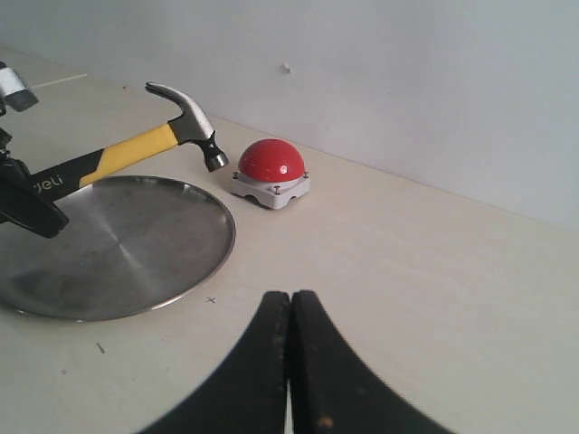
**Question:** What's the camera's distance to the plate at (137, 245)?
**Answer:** Roughly 51 cm.

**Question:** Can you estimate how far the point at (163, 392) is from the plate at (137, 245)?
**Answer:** Roughly 20 cm.

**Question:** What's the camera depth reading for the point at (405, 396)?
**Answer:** Roughly 37 cm.

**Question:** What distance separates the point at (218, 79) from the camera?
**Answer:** Roughly 85 cm.

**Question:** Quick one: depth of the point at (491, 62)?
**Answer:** Roughly 57 cm.

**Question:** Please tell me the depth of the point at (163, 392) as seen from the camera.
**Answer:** Roughly 36 cm.

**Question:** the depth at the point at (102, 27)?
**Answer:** Roughly 96 cm.

